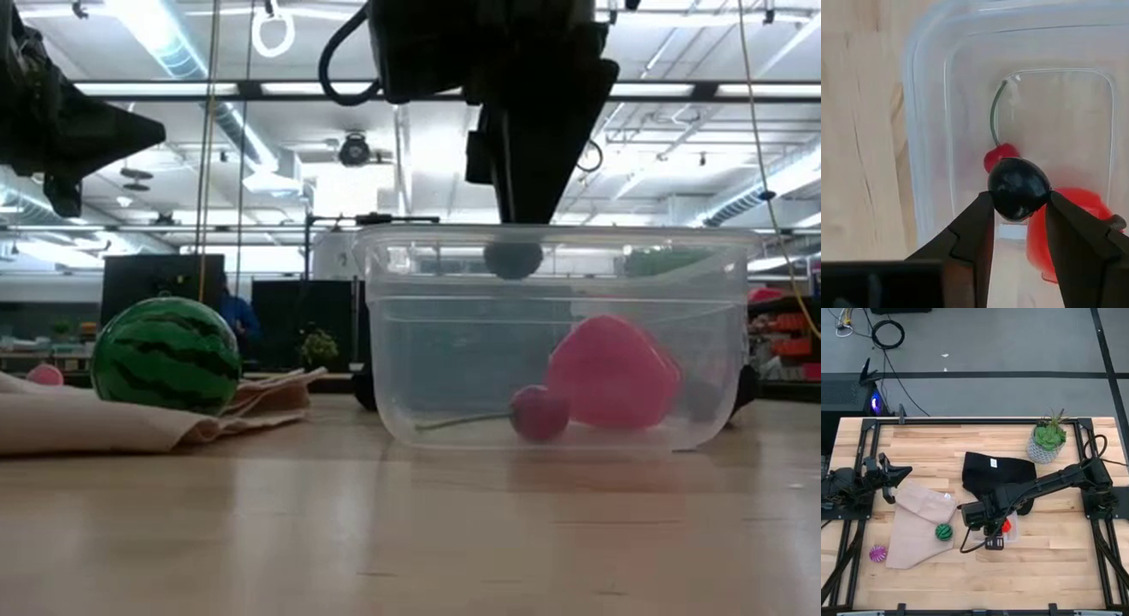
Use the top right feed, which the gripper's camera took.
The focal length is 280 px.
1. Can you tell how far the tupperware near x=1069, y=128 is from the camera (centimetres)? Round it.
18 centimetres
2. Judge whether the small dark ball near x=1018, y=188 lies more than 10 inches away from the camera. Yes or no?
No
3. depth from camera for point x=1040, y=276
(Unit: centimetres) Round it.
21 centimetres
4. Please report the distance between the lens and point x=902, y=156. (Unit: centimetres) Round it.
21 centimetres
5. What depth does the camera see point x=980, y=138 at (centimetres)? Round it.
19 centimetres
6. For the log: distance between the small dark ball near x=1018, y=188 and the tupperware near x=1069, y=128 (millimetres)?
91 millimetres
